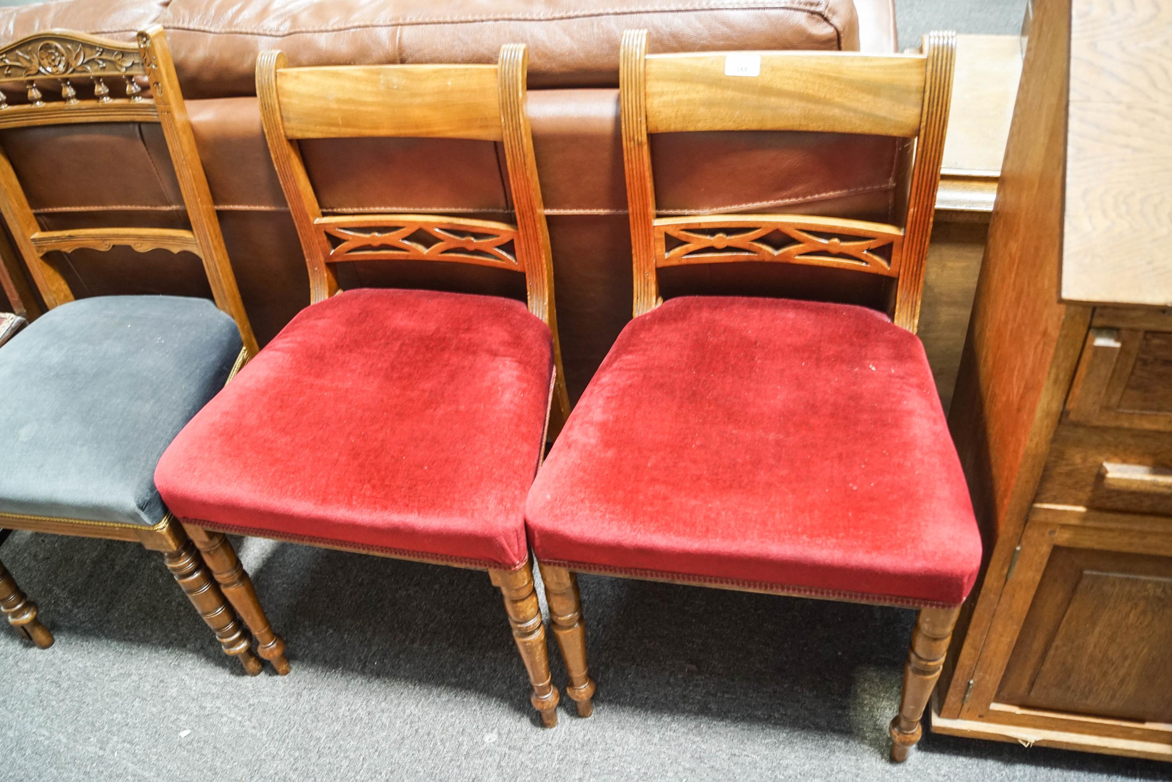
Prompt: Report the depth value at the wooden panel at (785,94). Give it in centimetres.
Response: 139.3

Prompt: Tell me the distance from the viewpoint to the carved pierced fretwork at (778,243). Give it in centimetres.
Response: 158.2

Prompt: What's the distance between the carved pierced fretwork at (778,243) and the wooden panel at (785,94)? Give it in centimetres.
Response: 25.2

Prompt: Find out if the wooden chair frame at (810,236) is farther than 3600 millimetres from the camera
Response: No

